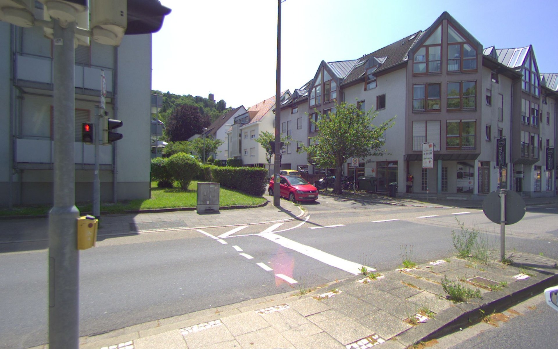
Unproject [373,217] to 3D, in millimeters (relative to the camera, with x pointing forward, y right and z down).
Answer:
(11272, 3654, 1547)

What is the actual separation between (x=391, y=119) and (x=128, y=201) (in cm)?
2068

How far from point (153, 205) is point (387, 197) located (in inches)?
588

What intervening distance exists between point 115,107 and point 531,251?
14428 mm

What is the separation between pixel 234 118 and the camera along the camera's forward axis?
5368 centimetres

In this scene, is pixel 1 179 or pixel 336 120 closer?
pixel 1 179

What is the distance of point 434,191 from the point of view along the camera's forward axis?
22.5m

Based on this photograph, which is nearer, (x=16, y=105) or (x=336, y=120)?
(x=16, y=105)

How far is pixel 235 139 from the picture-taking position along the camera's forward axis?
50.2 meters

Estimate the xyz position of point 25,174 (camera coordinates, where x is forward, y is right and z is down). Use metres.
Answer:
(10.89, -9.74, -0.06)

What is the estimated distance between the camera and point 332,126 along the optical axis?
21.3 m

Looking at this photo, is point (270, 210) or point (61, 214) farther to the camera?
point (270, 210)

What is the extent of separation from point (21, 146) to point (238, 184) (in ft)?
33.2

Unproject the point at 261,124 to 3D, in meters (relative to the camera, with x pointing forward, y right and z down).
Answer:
(45.35, -3.18, -8.00)

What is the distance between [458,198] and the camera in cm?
2138

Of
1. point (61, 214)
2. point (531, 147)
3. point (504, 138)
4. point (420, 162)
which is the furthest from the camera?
point (531, 147)

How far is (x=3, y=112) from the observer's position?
10551 mm

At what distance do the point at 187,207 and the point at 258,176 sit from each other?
18.2ft

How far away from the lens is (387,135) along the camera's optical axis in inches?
963

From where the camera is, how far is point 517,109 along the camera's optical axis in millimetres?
25532

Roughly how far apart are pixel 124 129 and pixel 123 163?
1424 millimetres

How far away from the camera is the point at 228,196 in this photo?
14284 millimetres

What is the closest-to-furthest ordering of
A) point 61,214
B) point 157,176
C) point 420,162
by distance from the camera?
point 61,214 → point 157,176 → point 420,162
